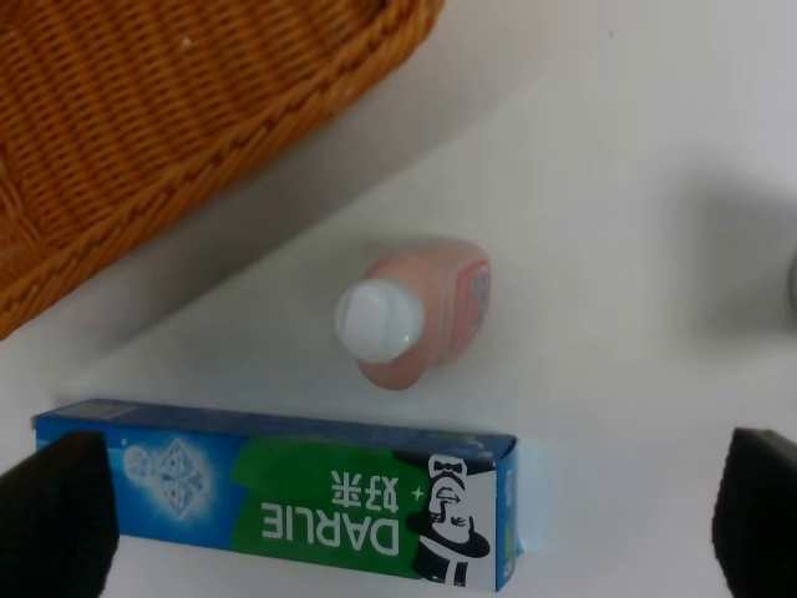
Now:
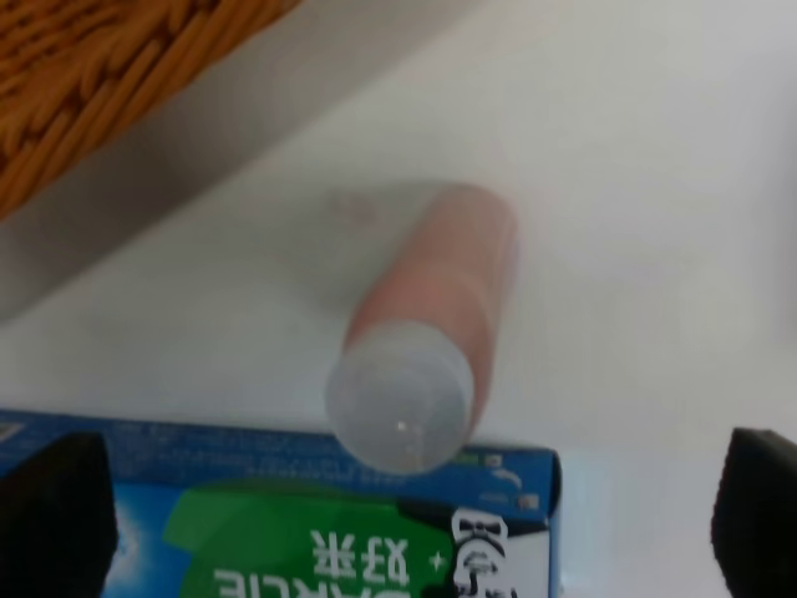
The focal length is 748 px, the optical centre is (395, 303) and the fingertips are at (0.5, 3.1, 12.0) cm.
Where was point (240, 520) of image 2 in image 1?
[284, 462]
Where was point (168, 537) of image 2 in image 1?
[232, 477]
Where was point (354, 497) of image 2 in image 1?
[363, 447]
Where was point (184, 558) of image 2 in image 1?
[242, 493]
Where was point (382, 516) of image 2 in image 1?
[381, 459]
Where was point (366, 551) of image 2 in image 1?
[369, 486]
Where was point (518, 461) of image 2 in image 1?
[486, 438]
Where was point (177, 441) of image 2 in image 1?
[246, 419]
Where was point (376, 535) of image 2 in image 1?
[376, 474]
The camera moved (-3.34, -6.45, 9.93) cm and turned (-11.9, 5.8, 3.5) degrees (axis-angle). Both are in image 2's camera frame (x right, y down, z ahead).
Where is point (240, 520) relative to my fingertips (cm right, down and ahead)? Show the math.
In image 1: (284, 462)
Lens distortion: small
Corrected for the turn = (284, 462) rotated by (11.9, -5.8, -3.5) degrees = (214, 315)
Shift in y = 315 - 520 = -205 px
Pixels from centre = 315 - 303 = 12 px
Depth = (focal length · move down - pixels from centre · move ahead) / shift = (748 · (-6.45) - 12 · 9.93) / (-205) = (-4824.6 - 119.16) / (-205) = -4943.76 / (-205) = 24.1 cm
Right of the camera = (x - centre x) · depth / focal length = (240 - 395) · 24.1 / 748 = -5.0 cm
Down from the camera = (y - centre y) · depth / focal length = (520 - 303) · 24.1 / 748 = 7.0 cm
Offset = (right, down, depth) - fingertips = (-5.0, 7.0, 24.1) - (0.5, 3.1, 12.0) = (-5.5, 3.9, 12.1) cm
If I closed now, would that point be between the fingertips? no
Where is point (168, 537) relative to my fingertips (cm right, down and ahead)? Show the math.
In image 1: (232, 477)
Lens distortion: small
Corrected for the turn = (232, 477) rotated by (11.9, -5.8, -3.5) degrees = (162, 333)
Shift in y = 333 - 537 = -204 px
Pixels from centre = 333 - 303 = 30 px
Depth = (focal length · move down - pixels from centre · move ahead) / shift = (748 · (-6.45) - 30 · 9.93) / (-204) = (-4824.6 - 297.9) / (-204) = -5122.5 / (-204) = 25.1 cm
Right of the camera = (x - centre x) · depth / focal length = (168 - 395) · 25.1 / 748 = -7.6 cm
Down from the camera = (y - centre y) · depth / focal length = (537 - 303) · 25.1 / 748 = 7.9 cm
Offset = (right, down, depth) - fingertips = (-7.6, 7.9, 25.1) - (0.5, 3.1, 12.0) = (-8.1, 4.8, 13.1) cm
If I closed now, would that point be between the fingertips? no
